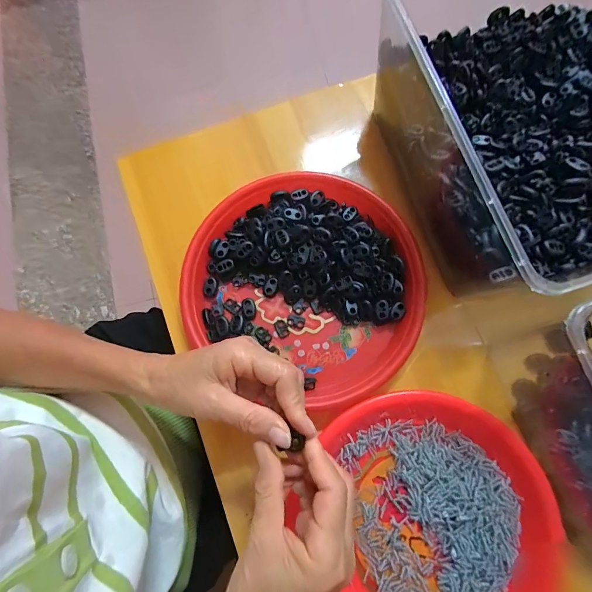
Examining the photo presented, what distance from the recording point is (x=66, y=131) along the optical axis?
986mm

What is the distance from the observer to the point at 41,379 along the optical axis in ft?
0.959

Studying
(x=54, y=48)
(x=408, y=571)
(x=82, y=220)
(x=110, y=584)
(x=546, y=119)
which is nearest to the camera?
(x=110, y=584)

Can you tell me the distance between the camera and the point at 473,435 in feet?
1.040

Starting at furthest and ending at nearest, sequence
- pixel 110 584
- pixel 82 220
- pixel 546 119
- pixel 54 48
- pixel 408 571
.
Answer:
pixel 54 48 → pixel 82 220 → pixel 546 119 → pixel 408 571 → pixel 110 584

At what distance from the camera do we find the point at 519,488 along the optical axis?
1.005 ft

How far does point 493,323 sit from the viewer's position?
0.337 m

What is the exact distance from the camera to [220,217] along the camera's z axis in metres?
0.356

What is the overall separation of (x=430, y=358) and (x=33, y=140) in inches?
49.26

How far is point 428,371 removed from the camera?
1.126 feet

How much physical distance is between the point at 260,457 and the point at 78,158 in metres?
1.081

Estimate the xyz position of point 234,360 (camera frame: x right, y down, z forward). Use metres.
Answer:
(-0.043, 0.045, 0.236)

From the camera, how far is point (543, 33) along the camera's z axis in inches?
14.22

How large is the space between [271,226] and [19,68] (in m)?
1.270

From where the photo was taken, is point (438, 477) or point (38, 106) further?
point (38, 106)

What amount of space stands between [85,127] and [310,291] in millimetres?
1034

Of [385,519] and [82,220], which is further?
[82,220]

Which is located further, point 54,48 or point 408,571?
point 54,48

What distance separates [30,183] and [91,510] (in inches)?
40.99

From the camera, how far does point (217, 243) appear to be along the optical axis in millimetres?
355

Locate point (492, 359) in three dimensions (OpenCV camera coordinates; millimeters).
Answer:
(196, 63, 335)

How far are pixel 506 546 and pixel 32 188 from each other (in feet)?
4.124

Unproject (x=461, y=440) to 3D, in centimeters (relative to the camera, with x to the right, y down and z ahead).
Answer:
(15.7, 13.8, 32.0)
